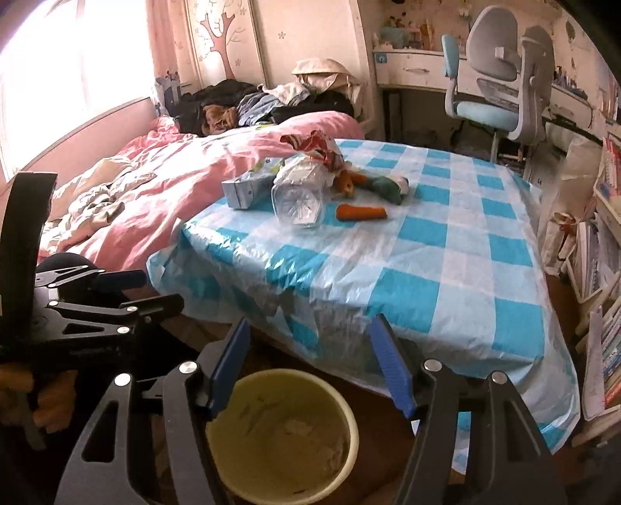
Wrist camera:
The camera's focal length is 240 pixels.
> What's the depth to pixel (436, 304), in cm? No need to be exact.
I'd say 18 centimetres.
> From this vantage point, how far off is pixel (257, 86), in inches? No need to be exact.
Around 41 inches.
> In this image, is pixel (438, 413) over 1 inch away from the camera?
Yes.
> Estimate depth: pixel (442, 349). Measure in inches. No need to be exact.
6 inches, roughly.
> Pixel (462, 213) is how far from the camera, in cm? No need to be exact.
I'd estimate 27 centimetres.
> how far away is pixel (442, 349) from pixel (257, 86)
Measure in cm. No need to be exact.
Roughly 141 centimetres in a straight line.
